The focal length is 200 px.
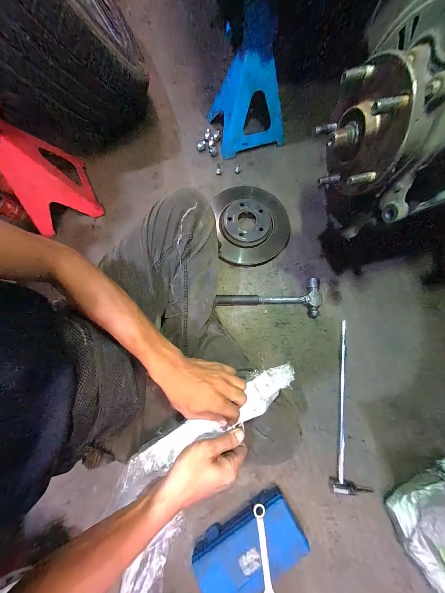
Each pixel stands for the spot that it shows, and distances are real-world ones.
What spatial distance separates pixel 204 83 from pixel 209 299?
2.874 ft

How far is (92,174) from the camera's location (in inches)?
26.34

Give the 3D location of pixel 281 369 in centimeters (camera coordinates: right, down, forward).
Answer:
(10.6, 13.0, 35.0)

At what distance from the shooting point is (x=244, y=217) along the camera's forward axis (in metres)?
0.682

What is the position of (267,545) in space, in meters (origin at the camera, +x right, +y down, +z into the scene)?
(0.109, 0.604, 0.474)

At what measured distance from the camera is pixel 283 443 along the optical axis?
1.166 feet

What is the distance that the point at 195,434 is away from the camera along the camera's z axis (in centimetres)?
32.8

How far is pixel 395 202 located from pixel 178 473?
493 millimetres

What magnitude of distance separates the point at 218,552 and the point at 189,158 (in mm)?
1198

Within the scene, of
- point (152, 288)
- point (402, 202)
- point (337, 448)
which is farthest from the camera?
point (337, 448)

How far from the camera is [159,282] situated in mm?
434

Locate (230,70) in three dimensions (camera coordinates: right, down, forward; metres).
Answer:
(0.026, -0.727, 0.631)

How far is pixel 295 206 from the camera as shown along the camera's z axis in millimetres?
712

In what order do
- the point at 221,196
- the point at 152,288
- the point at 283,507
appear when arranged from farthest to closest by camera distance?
the point at 221,196
the point at 283,507
the point at 152,288

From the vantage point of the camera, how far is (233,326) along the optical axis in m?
0.621

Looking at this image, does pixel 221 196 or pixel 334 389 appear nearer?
pixel 334 389

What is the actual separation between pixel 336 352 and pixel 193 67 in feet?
3.636

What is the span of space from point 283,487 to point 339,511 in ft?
0.552

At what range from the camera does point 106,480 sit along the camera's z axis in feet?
1.890

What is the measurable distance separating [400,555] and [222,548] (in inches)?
17.78

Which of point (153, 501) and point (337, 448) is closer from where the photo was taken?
point (153, 501)

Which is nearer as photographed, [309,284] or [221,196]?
[309,284]

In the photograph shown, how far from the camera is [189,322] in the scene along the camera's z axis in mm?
471
